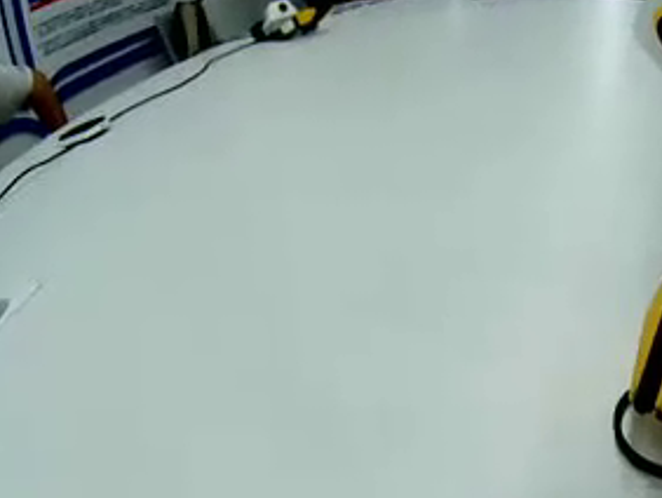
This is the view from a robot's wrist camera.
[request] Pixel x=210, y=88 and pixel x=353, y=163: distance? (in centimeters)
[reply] Approx. 47.1 cm
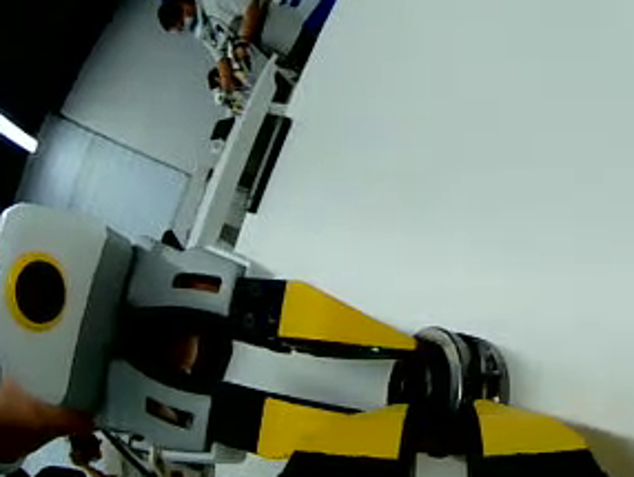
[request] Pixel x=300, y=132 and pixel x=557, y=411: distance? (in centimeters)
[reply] Approx. 53.1 cm
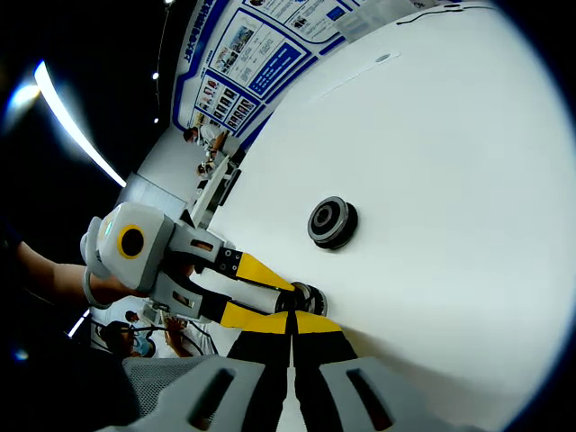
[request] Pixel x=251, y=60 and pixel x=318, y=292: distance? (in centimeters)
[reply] Approx. 263.3 cm
